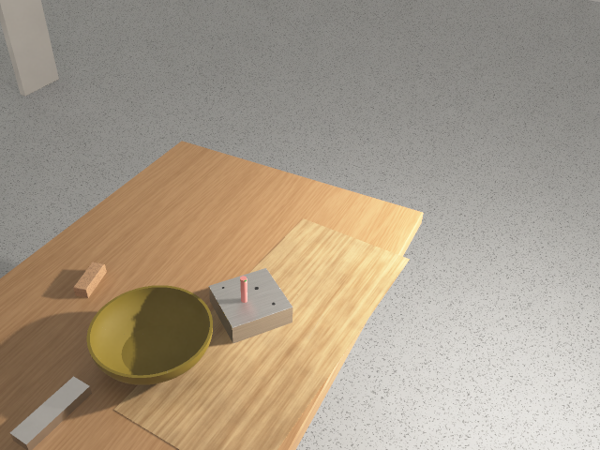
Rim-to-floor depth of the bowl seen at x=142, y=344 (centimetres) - 4.6 cm
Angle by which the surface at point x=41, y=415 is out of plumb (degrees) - 90 deg
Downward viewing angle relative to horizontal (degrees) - 38 deg
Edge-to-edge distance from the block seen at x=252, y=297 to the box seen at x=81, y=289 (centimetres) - 19.0 cm
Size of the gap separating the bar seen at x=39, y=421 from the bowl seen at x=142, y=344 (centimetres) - 2.6 cm
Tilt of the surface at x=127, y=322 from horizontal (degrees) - 36 deg
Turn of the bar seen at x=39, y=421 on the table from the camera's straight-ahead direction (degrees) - 30 deg
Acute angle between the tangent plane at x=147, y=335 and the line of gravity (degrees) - 90 deg
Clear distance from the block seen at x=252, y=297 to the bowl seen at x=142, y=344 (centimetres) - 2.3 cm
